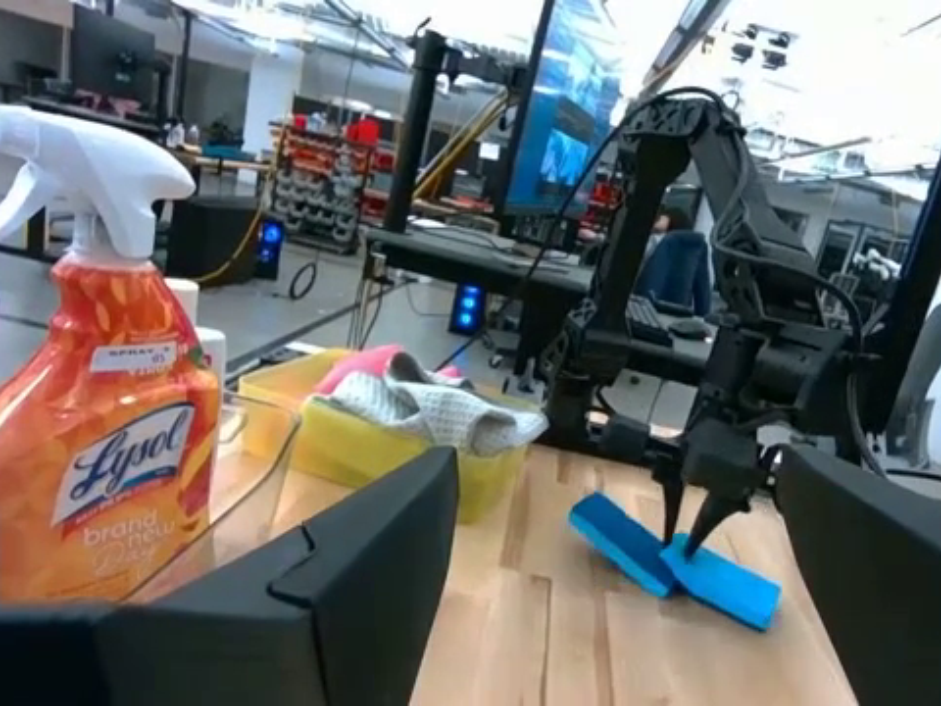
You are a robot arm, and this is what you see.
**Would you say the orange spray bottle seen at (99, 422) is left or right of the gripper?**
Left

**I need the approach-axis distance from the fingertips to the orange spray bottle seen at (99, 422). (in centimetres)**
Roughly 17.3 cm

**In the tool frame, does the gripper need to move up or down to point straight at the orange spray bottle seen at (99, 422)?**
Down

